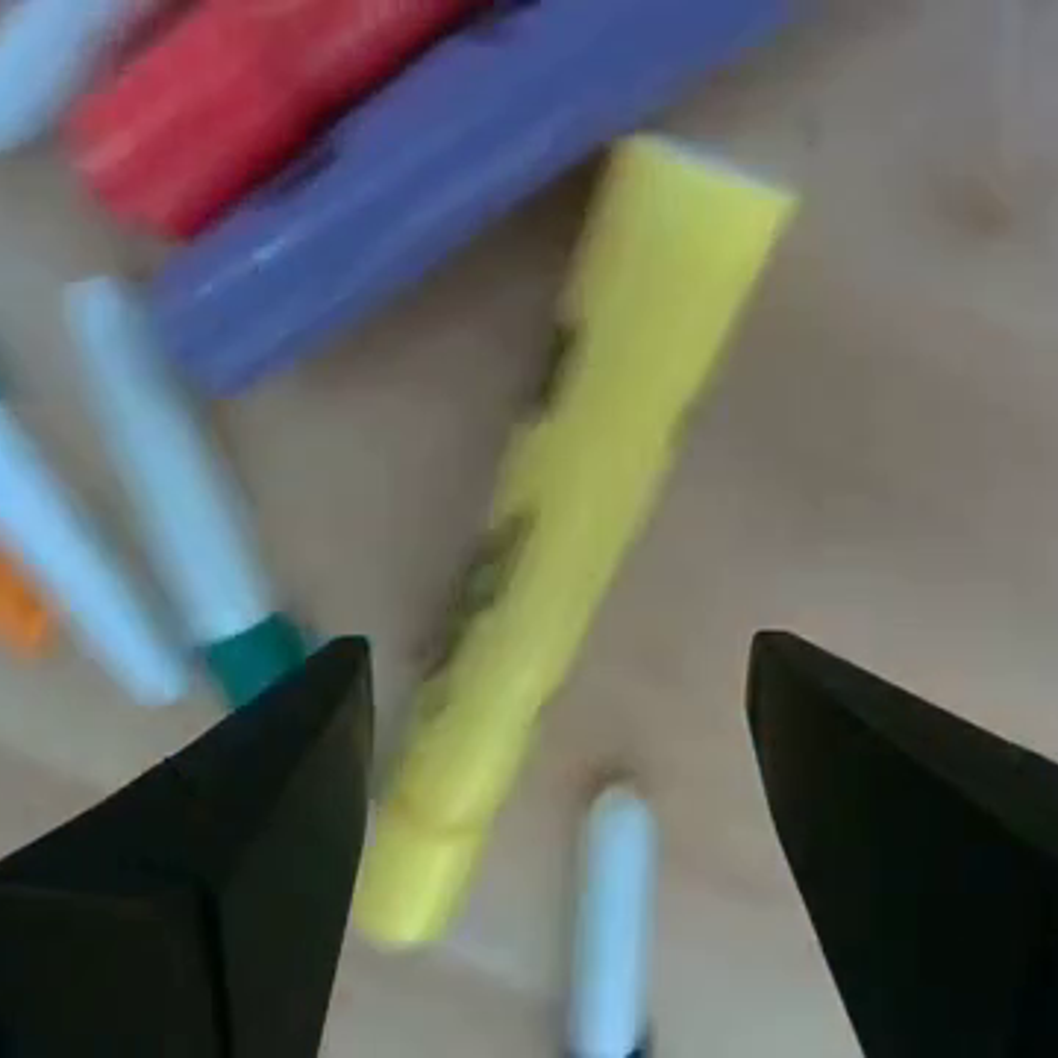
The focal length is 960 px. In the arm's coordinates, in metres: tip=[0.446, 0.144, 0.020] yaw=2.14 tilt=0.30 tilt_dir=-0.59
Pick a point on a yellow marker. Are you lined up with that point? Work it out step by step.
Yellow marker: at (539, 530)
Where the gripper would land: (594, 643)
Error right in the image ≈ -0.007 m
Error up in the image ≈ 0.017 m
Image right, in the arm's axes = (cos(yaw), sin(yaw)) = (cos(2.14), sin(2.14)) = (-0.539, 0.842)
Image up, in the arm's axes = (-sin(yaw), cos(yaw)) = (-0.842, -0.539)
Move = error right × image right + error up × image up = -0.007 × (-0.539, 0.842) + 0.017 × (-0.842, -0.539) = (-0.011, -0.015) m
Goal = tip + move = (0.446, 0.144) + (-0.011, -0.015) = (0.435, 0.129) m
Length of the move = √((-0.011)² + (-0.015)²) = 0.019 m
Lined up (within 0.02 m)? 0.019 < 0.02, so yes
